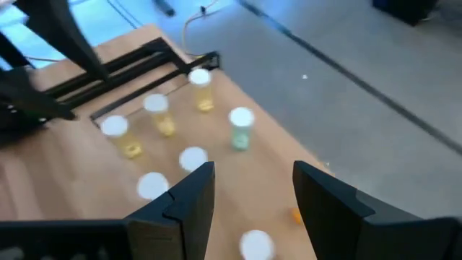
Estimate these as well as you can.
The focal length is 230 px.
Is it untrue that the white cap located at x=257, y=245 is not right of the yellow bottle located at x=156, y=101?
yes
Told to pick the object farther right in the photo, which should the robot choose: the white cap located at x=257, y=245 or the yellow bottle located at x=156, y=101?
the white cap
